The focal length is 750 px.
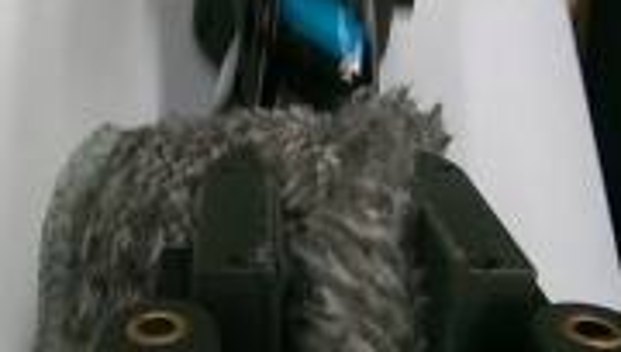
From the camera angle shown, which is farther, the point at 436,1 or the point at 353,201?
the point at 436,1

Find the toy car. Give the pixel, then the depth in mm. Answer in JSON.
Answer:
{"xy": [315, 5], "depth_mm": 148}

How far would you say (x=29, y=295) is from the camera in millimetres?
172

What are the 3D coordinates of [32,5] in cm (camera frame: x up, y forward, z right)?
(4.5, 19.3, -7.4)

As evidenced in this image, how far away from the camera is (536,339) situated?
71 millimetres

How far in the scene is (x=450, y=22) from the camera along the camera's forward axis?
0.682 feet

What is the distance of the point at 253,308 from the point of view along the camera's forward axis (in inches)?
2.90

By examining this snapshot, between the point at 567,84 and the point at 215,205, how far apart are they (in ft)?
0.489

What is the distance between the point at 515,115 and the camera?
0.202 metres

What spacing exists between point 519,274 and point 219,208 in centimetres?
3.2

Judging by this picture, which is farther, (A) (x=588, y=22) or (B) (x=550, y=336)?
(A) (x=588, y=22)

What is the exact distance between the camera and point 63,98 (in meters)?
0.187

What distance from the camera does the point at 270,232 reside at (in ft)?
0.265

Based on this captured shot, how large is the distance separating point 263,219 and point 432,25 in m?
0.139

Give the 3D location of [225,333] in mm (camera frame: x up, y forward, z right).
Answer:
(-15, 74, -8)

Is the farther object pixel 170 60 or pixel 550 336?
pixel 170 60

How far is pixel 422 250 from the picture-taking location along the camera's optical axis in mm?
87
